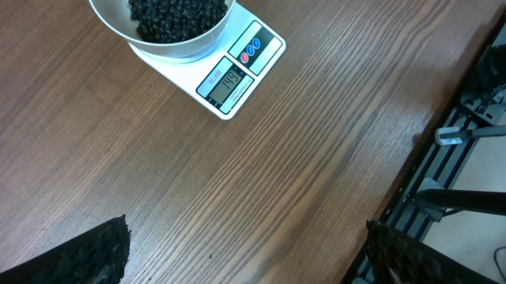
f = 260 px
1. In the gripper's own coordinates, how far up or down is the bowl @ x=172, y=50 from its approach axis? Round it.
up 4 cm
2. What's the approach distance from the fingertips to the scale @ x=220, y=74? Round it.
approx. 29 cm
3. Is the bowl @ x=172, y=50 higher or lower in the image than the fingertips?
higher
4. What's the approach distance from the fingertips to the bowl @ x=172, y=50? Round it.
approx. 23 cm
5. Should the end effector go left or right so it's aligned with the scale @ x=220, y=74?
left
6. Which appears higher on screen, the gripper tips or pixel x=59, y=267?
the gripper tips
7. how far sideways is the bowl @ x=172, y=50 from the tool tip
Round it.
left 9 cm
